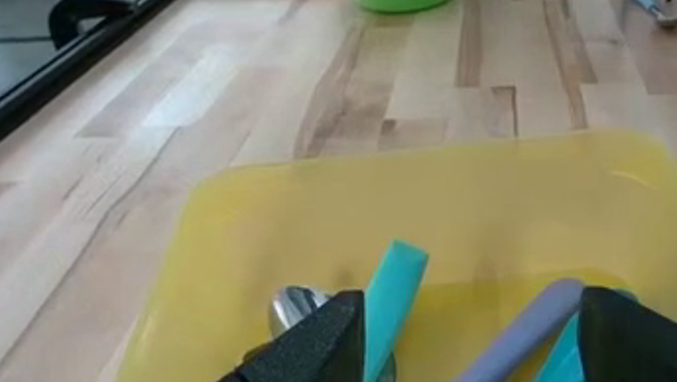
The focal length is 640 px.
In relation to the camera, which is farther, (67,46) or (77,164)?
(67,46)

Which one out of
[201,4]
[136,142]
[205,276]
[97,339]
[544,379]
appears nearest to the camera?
[544,379]

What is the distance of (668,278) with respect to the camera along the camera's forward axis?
232 millimetres

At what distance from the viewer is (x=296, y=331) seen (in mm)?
89

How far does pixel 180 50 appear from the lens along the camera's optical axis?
0.60 m

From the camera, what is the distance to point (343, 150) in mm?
406

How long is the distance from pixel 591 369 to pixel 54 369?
0.26 m

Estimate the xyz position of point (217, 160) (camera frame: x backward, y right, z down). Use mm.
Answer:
(-417, -75, -19)

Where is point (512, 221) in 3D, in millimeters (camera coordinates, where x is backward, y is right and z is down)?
(-260, 73, 13)

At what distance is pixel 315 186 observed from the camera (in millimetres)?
257

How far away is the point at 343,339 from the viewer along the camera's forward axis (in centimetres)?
8.7

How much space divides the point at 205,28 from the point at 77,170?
254 millimetres

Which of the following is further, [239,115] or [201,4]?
[201,4]

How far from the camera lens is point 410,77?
0.48 metres

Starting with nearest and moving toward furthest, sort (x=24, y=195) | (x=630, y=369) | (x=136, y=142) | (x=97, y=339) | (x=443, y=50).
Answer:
(x=630, y=369) → (x=97, y=339) → (x=24, y=195) → (x=136, y=142) → (x=443, y=50)

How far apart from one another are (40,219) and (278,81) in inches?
7.93

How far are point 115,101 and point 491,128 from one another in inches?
11.66

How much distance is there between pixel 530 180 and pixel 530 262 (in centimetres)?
3.8

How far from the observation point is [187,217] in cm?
24.2

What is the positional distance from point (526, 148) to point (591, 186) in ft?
0.11

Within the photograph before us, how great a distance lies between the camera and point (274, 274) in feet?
0.90

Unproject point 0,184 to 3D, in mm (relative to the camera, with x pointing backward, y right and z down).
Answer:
(-434, -213, -4)

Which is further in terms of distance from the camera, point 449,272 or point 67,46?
point 67,46
